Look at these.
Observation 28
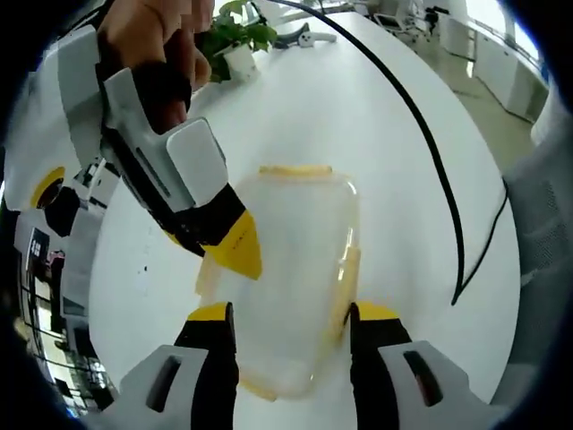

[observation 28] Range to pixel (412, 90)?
0.238 m

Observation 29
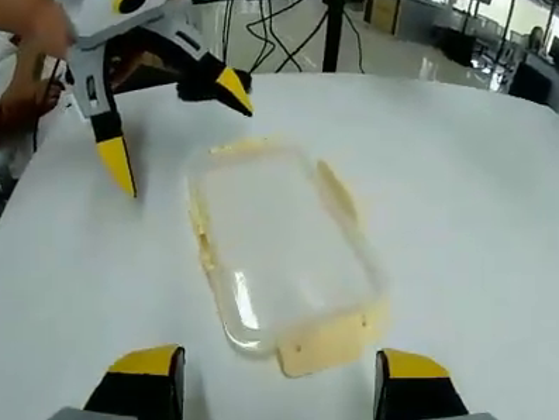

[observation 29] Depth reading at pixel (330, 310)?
0.176 m

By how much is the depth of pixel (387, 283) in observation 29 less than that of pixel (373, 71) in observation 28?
0.101 m

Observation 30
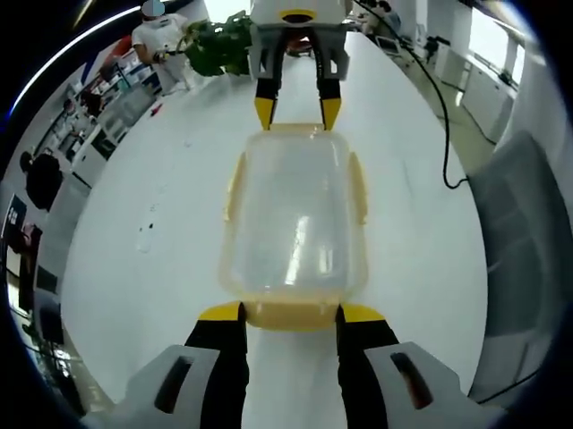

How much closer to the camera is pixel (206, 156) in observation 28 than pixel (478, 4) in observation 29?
2.838 m

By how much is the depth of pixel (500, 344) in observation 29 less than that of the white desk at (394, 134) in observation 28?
0.062 m

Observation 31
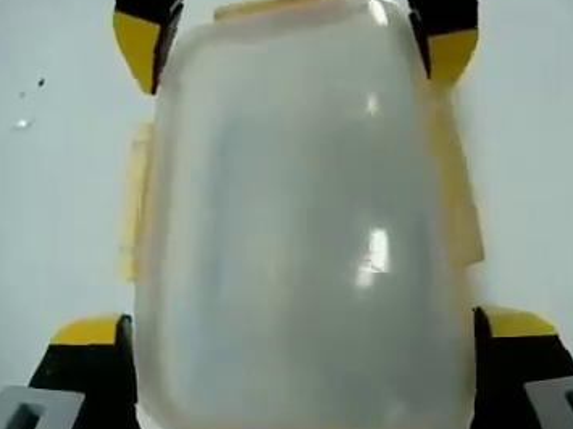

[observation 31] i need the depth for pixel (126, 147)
0.220 m

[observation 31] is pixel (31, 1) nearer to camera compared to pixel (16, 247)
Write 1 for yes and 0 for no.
0

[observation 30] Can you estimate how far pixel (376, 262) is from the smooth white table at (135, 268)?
0.399 m

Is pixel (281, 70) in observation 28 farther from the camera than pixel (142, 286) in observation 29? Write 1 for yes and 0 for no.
1

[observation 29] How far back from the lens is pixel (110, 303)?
0.168 m

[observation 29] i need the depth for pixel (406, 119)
0.356 m

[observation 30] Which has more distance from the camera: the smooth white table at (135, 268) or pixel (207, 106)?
pixel (207, 106)

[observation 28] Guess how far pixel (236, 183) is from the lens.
0.270 m

